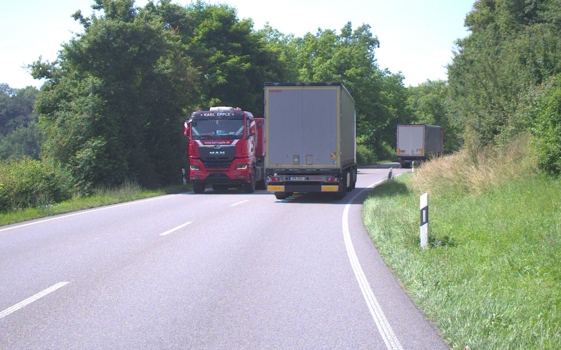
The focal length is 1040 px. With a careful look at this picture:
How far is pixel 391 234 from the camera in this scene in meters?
18.4

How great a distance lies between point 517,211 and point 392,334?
1195 cm

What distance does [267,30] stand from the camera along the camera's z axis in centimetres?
7970

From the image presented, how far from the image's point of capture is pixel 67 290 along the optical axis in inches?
473

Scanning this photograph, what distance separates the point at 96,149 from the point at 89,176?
1.35 metres

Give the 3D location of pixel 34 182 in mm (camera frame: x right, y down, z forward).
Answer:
(-7677, 232, 32482)

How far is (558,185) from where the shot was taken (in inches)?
935

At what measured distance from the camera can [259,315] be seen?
33.4 feet

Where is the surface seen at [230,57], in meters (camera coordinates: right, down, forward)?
(-3.28, -7.67, 68.40)

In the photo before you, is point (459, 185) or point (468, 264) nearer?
point (468, 264)

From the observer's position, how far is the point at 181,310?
412 inches

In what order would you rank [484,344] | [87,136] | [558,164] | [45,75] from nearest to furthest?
[484,344] < [558,164] < [87,136] < [45,75]

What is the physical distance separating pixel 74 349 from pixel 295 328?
2056 millimetres

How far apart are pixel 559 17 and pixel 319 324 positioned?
4577 centimetres

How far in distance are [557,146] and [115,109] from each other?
928 inches

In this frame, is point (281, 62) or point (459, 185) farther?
point (281, 62)

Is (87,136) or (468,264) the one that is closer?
(468,264)

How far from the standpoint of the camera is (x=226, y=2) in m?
72.2

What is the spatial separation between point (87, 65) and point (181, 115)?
7706 millimetres

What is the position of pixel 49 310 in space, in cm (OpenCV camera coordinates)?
(-230, 134, 1037)

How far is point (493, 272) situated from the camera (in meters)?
12.2

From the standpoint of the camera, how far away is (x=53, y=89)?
48.7 meters

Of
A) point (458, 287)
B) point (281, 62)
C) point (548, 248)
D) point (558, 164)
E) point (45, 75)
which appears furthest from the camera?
point (281, 62)
